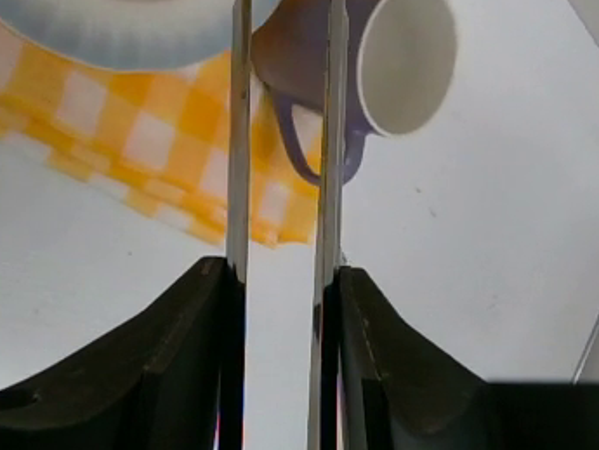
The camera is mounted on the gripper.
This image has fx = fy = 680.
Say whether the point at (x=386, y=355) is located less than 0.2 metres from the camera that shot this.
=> Yes.
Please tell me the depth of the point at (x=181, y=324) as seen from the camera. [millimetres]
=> The distance between the lens and the point at (x=181, y=324) is 105 millimetres.
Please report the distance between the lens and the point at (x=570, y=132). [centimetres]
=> In this image, the depth of the point at (x=570, y=132) is roughly 71.3 centimetres.
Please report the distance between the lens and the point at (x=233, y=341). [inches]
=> The range from the camera to the point at (x=233, y=341) is 5.5 inches.
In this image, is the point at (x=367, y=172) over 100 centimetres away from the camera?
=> No.
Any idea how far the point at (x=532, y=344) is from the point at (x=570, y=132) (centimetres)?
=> The Euclidean distance from the point at (x=532, y=344) to the point at (x=570, y=132) measures 25.3 centimetres.
